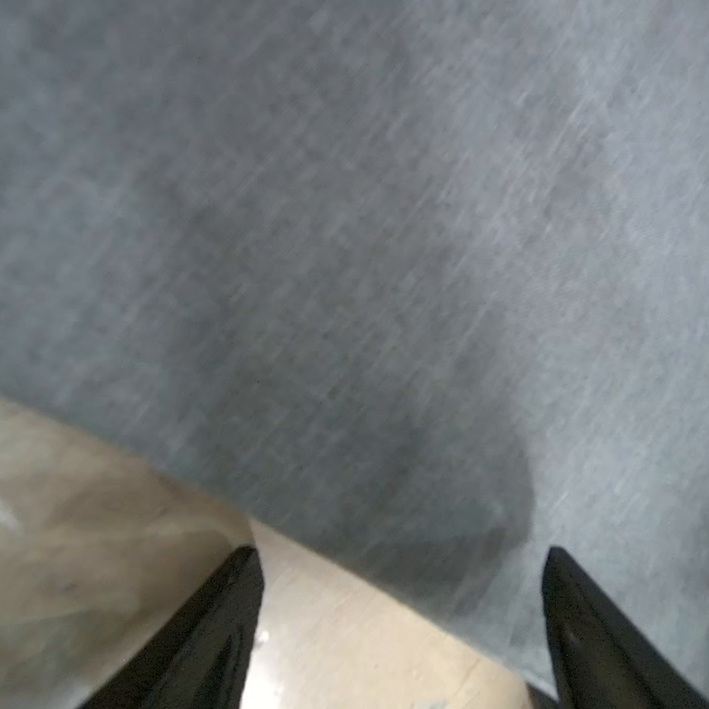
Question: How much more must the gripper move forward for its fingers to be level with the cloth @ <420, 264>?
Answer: About 2.2 centimetres.

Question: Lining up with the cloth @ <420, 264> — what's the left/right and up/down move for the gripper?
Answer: Needs 0.2 centimetres right and 6.4 centimetres up to point at the cloth @ <420, 264>.

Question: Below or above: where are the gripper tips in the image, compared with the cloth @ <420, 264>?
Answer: The gripper tips appear below the cloth @ <420, 264> in the image.

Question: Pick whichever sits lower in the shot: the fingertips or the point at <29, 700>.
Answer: In the shot, the point at <29, 700> appears lower than the fingertips.

